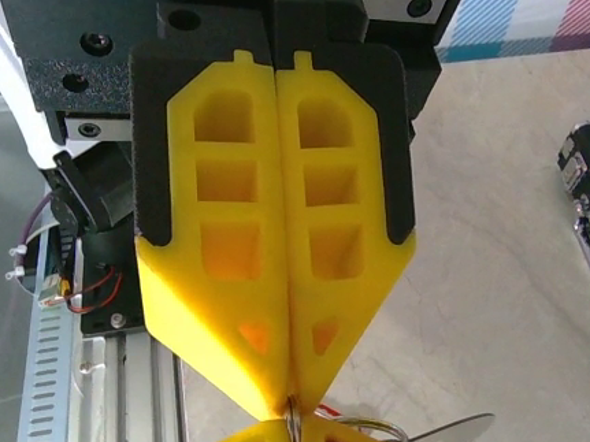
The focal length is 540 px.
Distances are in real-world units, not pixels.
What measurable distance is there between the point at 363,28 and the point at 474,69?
72.7 centimetres

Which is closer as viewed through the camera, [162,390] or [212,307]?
[212,307]

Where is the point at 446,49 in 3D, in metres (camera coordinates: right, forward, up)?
(0.232, 0.836, 0.261)

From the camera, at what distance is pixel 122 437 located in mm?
430

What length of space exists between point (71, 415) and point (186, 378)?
0.099 m

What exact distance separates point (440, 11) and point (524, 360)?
1.403 feet

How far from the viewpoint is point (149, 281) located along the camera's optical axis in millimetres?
90

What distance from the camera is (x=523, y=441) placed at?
43.5 cm

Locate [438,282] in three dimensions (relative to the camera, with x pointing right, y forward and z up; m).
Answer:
(0.143, 0.535, -0.062)

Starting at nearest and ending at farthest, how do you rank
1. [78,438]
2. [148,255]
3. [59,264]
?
[148,255]
[78,438]
[59,264]

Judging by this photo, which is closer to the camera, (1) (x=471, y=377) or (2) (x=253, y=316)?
(2) (x=253, y=316)

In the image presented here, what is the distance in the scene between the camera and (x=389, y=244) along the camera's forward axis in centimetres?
9.7

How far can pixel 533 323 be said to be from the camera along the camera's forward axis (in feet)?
1.663

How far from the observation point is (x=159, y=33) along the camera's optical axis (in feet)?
0.344

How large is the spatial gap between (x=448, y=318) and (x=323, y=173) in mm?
446

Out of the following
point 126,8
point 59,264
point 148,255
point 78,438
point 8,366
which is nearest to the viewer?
point 148,255

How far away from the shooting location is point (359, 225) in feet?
0.317

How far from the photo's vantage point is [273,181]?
3.71 inches

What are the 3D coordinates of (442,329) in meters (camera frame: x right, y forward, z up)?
(0.139, 0.502, -0.102)

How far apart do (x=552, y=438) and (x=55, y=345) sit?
0.439 metres

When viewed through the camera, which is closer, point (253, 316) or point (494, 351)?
point (253, 316)

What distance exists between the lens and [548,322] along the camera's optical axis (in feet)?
1.667
